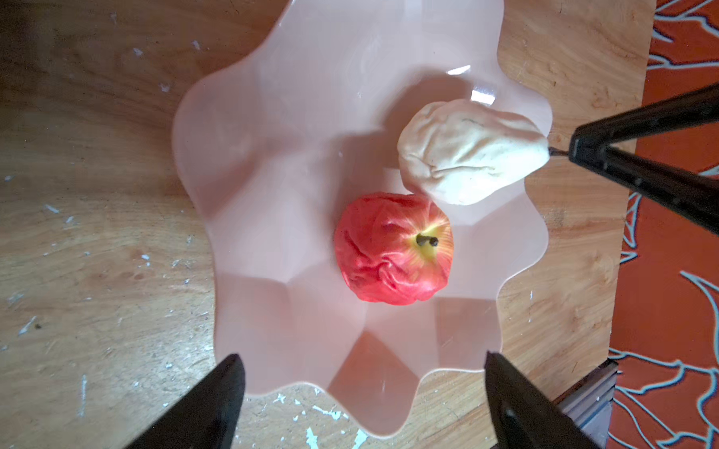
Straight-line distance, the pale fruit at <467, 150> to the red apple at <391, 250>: 71 mm.
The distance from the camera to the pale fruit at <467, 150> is 154 mm.
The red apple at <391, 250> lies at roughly 141 mm from the camera.
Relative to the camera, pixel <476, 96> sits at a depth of 198 mm.
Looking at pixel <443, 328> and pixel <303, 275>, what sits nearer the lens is pixel <303, 275>.
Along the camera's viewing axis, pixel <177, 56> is 142 mm out.
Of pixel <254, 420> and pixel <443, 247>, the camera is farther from pixel <254, 420>.
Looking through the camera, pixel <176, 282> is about 158 mm away.
